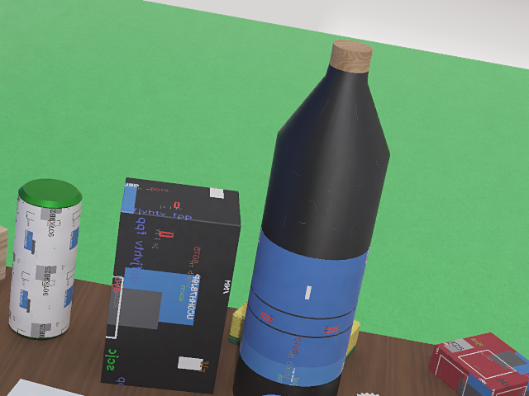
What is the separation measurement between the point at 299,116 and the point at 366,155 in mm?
58

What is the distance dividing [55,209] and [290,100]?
3357 mm

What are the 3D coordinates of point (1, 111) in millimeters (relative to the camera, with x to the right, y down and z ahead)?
(-874, -287, 3626)

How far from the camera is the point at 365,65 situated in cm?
80.1

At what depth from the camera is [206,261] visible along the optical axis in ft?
2.83

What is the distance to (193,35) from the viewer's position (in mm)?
4836

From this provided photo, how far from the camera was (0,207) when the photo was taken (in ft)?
9.77

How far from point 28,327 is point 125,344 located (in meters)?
0.10

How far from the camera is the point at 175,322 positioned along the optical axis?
88.3 centimetres

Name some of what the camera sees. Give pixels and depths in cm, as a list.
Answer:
- can [44, 258]: 91.1 cm
- bottle [315, 235]: 82.0 cm

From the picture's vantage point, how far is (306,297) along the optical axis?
33.11 inches

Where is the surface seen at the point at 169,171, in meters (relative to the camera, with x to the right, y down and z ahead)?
(-0.294, -0.083, 3.394)

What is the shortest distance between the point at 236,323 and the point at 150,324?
12.2 centimetres

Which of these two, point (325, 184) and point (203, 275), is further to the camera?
point (203, 275)

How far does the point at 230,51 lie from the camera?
469.2cm

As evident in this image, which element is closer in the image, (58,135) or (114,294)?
(114,294)

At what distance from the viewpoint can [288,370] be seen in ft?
2.85
